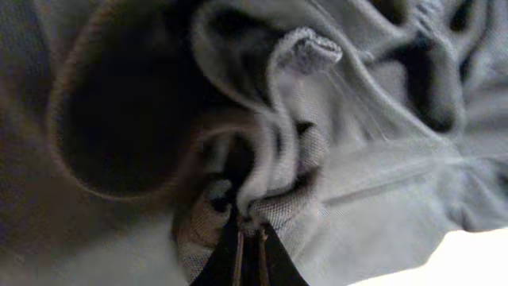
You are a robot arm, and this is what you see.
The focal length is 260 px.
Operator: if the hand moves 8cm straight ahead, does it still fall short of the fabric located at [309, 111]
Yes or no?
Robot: no
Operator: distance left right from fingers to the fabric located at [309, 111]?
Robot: Just about 2.4cm right.
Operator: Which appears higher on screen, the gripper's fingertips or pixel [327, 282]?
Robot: In the photo, the gripper's fingertips appear higher than pixel [327, 282].
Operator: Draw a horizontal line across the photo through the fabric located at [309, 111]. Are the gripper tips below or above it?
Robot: In the photo, the gripper tips are below the fabric located at [309, 111].
